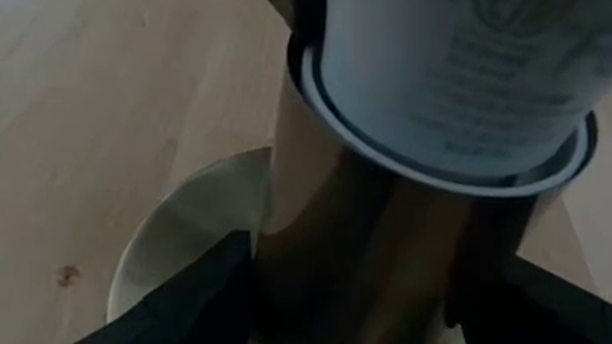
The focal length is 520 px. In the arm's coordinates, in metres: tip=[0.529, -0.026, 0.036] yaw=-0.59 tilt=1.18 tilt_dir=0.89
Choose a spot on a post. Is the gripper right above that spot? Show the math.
Post: pixel (349, 276)
Spot straight below the gripper: (319, 332)
Gap right in the image ≈ -0.009 m, ignoring height (the point only appears right of the landing spot because of the viewpoint)
Gap up in the image ≈ -0.023 m, ignoring height (the point only appears above the landing spot because of the viewpoint)
Image right, in the arm's axes = (cos(yaw), sin(yaw)) = (cos(-0.59), sin(-0.59)) = (0.831, -0.556)
Image up, in the arm's axes = (-sin(yaw), cos(yaw)) = (0.556, 0.831)
Move = gap right × image right + gap up × image up = -0.009 × (0.831, -0.556) + (-0.023) × (0.556, 0.831) = (-0.020, -0.014) m
Goal = tip + move = (0.529, -0.026) + (-0.020, -0.014) = (0.509, -0.040) m
Length of the move = √((-0.020)² + (-0.014)²) = 0.024 m
Lined up (within 0.02 m)? 0.024 ≥ 0.02, so no
